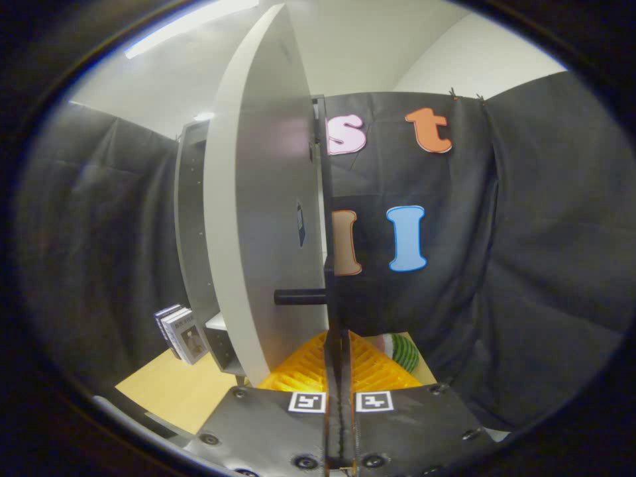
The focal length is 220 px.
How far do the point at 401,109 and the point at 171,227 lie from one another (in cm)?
139.7

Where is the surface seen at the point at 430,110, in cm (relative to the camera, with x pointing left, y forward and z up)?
(-47.6, 70.5, 66.2)

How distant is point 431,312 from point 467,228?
0.475 metres

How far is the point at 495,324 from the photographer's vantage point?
65.5cm

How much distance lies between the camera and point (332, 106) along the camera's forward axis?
0.834m

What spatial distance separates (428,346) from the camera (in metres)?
0.899

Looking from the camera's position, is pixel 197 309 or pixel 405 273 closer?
pixel 197 309

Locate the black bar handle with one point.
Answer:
(300, 297)

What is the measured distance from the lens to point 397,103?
747 millimetres

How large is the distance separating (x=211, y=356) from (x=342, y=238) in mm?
844

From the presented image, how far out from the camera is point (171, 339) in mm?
628

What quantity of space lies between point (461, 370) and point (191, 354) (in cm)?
142.4

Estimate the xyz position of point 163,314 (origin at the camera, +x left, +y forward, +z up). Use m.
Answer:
(0.620, 0.646, -0.327)

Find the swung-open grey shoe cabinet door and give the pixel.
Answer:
(261, 199)

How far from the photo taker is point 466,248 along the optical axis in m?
0.752

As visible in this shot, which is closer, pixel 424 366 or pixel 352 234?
pixel 424 366

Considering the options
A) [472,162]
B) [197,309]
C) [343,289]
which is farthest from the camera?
[343,289]

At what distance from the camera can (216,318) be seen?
54.1cm

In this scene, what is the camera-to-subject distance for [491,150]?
631 mm

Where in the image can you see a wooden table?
(176, 391)
